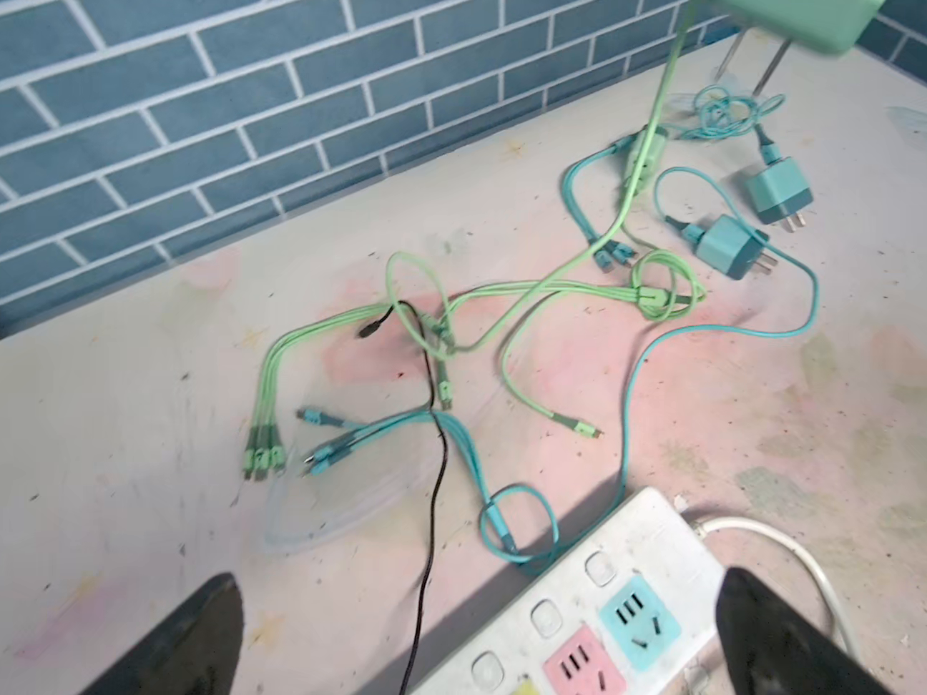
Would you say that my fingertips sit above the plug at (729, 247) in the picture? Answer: no
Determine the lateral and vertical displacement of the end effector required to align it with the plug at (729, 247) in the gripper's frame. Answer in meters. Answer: 0.227 meters to the right, 0.052 meters down
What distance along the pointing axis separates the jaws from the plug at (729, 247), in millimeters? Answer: ~334 millimeters
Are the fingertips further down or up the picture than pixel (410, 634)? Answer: up
